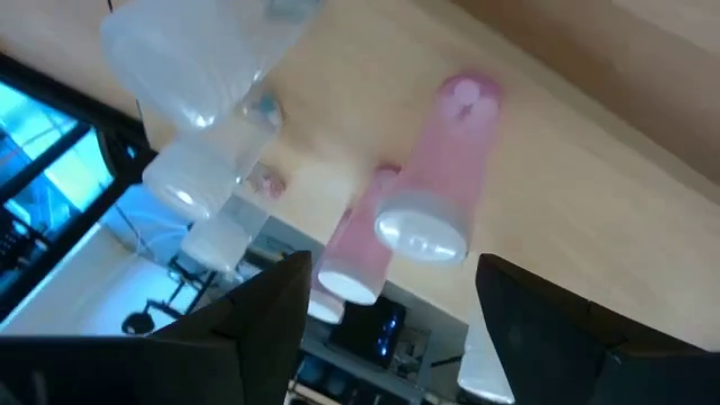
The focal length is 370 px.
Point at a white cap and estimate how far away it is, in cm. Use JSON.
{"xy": [421, 228], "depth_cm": 9.7}
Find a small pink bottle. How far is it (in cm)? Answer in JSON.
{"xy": [326, 308], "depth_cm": 19.2}
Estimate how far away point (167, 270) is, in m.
3.99
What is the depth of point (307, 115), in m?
0.17
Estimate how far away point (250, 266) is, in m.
3.25
